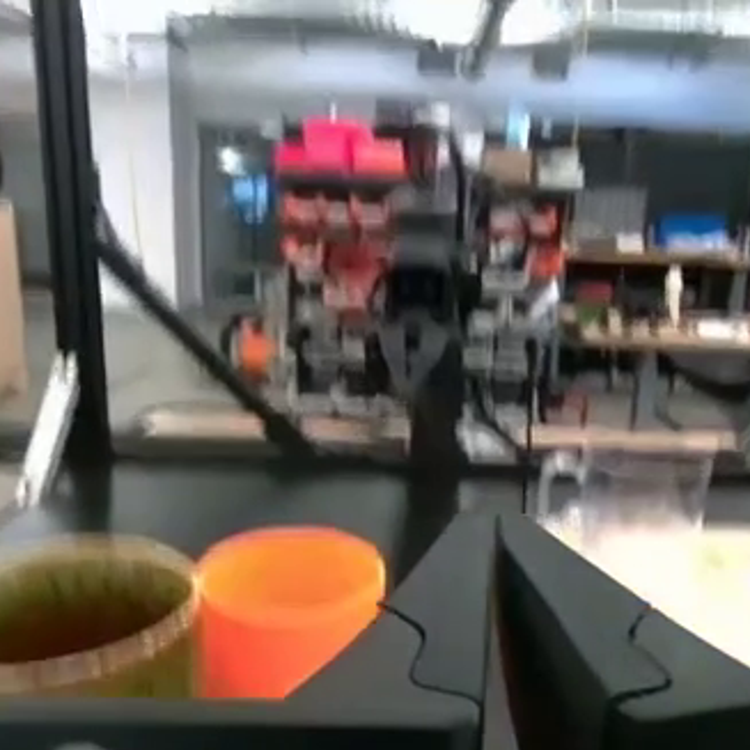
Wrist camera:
- distance from fingertips to the orange mug seen at column 292, row 581: 11 in
